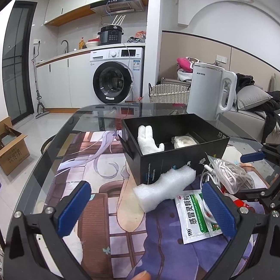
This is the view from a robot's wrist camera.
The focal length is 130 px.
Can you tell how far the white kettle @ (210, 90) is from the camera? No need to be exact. 43 cm.
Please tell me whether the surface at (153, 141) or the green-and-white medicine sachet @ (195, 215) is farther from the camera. The surface at (153, 141).
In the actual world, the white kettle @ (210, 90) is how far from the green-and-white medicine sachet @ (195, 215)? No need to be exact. 44 cm.
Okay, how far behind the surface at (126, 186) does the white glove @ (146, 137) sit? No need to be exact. 4 cm.
